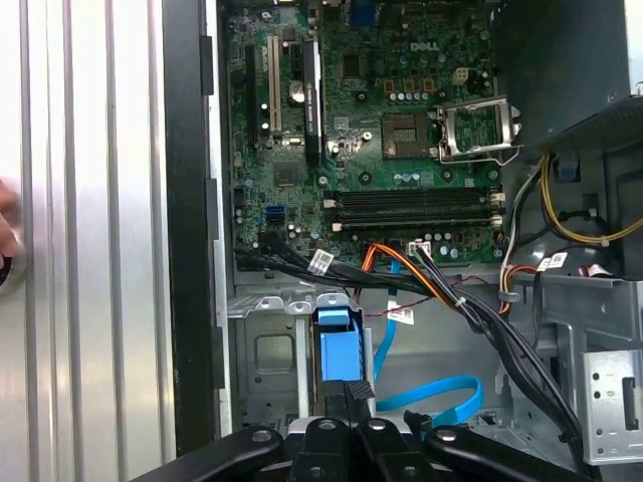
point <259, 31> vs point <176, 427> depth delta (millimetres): 167
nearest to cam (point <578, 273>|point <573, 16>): point <573, 16>
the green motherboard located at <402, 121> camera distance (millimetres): 362
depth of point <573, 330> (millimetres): 272
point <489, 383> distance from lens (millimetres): 374
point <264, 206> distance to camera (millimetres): 356
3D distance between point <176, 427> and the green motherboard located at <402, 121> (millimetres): 301
